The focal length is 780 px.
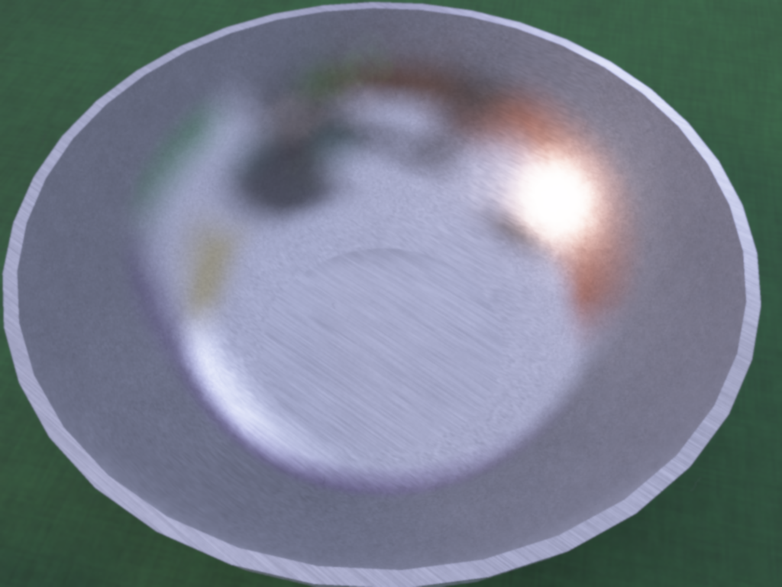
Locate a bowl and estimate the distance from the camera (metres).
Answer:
(381, 295), 0.235 metres

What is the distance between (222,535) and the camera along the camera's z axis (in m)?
0.155

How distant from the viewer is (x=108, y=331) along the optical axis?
0.197 m

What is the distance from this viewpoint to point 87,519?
7.78 inches

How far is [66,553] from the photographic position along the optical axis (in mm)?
192

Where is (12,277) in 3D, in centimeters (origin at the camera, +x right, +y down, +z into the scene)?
(-8.3, -0.4, 17.1)

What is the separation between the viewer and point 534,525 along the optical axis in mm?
166

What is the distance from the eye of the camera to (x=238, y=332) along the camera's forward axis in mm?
225

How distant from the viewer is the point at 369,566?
15.6 cm

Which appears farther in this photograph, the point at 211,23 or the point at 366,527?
the point at 211,23

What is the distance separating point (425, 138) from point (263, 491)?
0.123 m

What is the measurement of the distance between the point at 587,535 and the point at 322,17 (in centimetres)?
16.5

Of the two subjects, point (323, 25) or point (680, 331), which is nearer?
point (680, 331)

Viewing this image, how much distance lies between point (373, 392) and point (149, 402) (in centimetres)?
5.9

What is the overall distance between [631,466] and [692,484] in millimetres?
49

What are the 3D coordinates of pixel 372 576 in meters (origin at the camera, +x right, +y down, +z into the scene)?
(-0.003, 0.048, 0.133)

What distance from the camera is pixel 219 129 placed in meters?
0.235

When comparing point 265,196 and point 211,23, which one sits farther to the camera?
point 211,23
